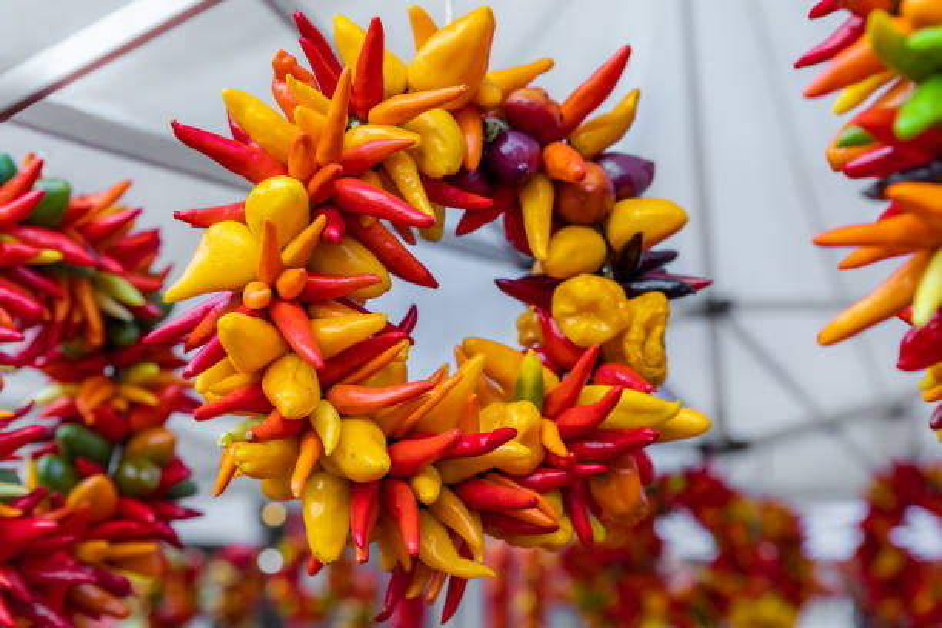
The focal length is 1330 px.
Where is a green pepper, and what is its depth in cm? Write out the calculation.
Pixel: (530, 380)
Edges: (530, 351), (531, 402)
Size in the image = sqrt((531 - 530)^2 + (402 - 351)^2) = 51 px
Real size ≈ 2.5 cm
Distance = focal length * real size / size in the image = 1330 * 2.5 / 51 = 65.2 cm
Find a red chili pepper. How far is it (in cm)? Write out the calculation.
Pixel: (230, 153)
Edges: (171, 125), (283, 174)
Size in the image = sqrt((283 - 171)^2 + (174 - 125)^2) = 122 px
Real size ≈ 5.4 cm
Distance = focal length * real size / size in the image = 1330 * 5.4 / 122 = 58.9 cm
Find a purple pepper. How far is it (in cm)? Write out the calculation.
Pixel: (627, 173)
Edges: (597, 157), (648, 185)
Size in the image = sqrt((648 - 597)^2 + (185 - 157)^2) = 58 px
Real size ≈ 3.1 cm
Distance = focal length * real size / size in the image = 1330 * 3.1 / 58 = 71.1 cm
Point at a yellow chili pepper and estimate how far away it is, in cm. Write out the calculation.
Pixel: (631, 408)
Edges: (577, 399), (676, 414)
Size in the image = sqrt((676 - 577)^2 + (414 - 399)^2) = 100 px
Real size ≈ 4.8 cm
Distance = focal length * real size / size in the image = 1330 * 4.8 / 100 = 63.8 cm
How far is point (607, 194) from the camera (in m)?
0.69
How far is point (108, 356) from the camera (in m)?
0.85
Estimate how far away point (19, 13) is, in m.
0.89
